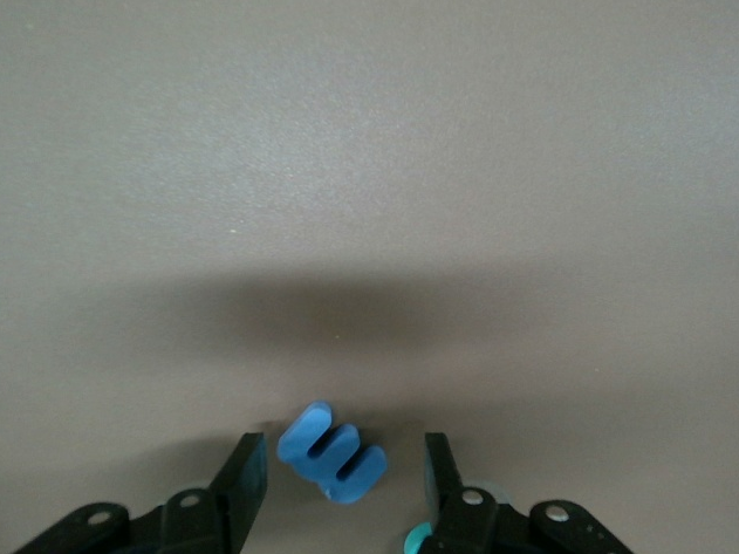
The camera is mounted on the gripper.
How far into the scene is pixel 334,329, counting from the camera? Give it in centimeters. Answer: Around 16.6 centimeters
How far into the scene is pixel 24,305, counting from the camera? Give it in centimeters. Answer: Around 15.3 centimeters
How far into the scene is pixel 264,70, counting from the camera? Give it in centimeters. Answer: Around 15.5 centimeters
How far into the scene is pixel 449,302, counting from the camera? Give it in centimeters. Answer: Around 17.0 centimeters
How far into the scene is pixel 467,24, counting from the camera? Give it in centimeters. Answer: Around 16.1 centimeters
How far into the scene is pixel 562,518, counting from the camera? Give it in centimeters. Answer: Around 10.1 centimeters
